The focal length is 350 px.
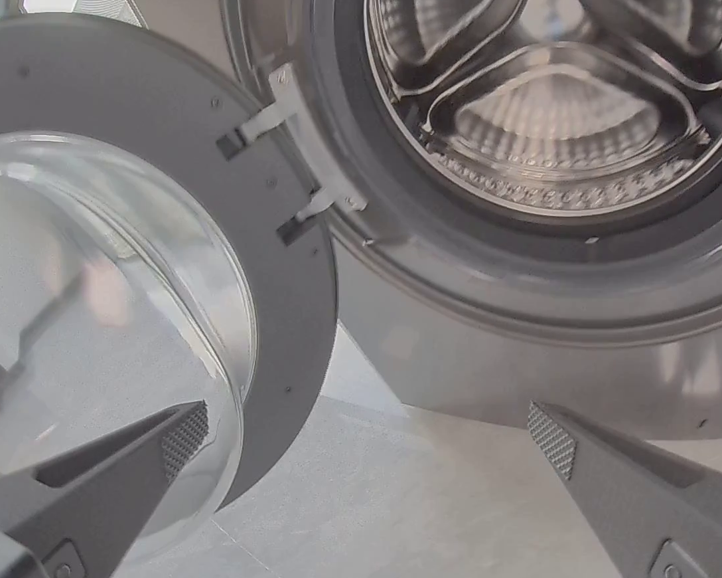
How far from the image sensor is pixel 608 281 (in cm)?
23.4

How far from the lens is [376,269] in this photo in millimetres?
347

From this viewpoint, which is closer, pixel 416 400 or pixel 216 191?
pixel 216 191

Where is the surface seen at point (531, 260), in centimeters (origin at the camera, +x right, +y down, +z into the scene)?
(13.7, -2.0, 26.1)

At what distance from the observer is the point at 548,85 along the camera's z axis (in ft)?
1.262

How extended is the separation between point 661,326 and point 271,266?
0.325 metres

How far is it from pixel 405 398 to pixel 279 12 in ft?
1.819

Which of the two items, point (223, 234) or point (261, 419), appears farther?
point (261, 419)

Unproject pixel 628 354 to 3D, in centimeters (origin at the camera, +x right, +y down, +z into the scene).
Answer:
(24.3, 6.8, 27.2)

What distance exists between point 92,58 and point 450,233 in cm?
29.2

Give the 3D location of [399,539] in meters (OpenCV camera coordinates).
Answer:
(0.054, 0.363, 0.449)

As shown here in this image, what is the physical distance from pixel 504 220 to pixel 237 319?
245 mm

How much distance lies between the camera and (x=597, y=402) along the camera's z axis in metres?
0.346

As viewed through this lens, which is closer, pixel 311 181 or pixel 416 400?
pixel 311 181

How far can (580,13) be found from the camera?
0.941ft

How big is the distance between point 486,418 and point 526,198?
13.36 inches

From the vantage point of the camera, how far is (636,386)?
298 millimetres

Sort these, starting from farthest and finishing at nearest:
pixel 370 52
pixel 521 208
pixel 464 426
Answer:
pixel 464 426
pixel 521 208
pixel 370 52

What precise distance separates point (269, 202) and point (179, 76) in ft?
0.360

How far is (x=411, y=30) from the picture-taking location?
0.408 metres

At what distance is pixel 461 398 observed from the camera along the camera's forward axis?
479 mm

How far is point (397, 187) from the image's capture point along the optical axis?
267 millimetres

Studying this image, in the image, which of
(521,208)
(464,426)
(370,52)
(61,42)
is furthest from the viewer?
(464,426)
